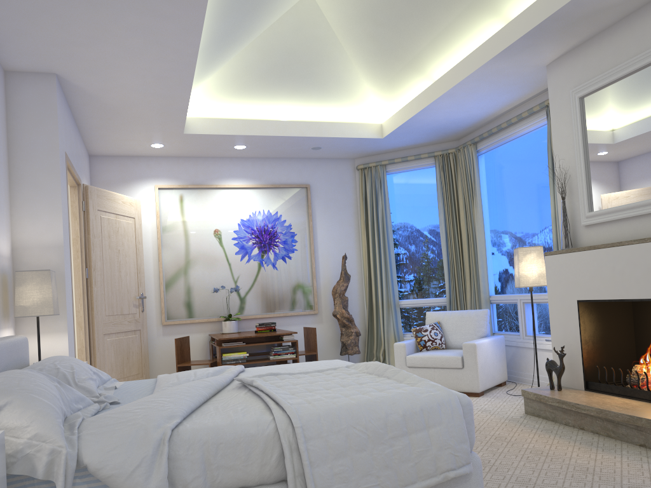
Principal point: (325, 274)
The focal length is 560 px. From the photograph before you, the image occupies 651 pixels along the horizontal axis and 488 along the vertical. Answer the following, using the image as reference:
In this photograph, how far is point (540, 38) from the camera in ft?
12.0

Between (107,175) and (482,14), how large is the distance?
12.7 feet

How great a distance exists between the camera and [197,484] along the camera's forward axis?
1812 mm

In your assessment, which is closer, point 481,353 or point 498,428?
point 498,428

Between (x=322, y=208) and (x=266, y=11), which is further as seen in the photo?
(x=322, y=208)

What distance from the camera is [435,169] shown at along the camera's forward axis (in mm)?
6109

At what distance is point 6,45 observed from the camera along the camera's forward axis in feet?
10.8

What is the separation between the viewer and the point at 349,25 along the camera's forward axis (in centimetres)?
474

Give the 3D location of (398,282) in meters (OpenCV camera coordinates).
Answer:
(0.83, 0.09, 6.41)

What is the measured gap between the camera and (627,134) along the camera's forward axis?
3.46m

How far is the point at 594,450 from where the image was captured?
301cm

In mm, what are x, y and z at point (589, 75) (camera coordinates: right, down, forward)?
(1754, -1322, 3739)

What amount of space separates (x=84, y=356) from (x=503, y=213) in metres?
4.05

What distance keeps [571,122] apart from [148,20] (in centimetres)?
283

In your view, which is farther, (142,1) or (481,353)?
(481,353)

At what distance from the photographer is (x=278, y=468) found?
6.28 ft

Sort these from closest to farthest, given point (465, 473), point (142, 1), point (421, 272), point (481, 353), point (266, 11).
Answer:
1. point (465, 473)
2. point (142, 1)
3. point (266, 11)
4. point (481, 353)
5. point (421, 272)

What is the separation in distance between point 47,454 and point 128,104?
338 cm

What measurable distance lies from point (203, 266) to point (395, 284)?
6.99 feet

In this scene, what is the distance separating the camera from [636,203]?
339 cm

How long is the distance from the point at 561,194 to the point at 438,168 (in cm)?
218

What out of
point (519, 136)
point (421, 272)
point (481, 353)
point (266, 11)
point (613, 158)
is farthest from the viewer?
point (421, 272)

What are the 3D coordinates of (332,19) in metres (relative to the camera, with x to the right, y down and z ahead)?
(0.06, -2.16, 4.78)
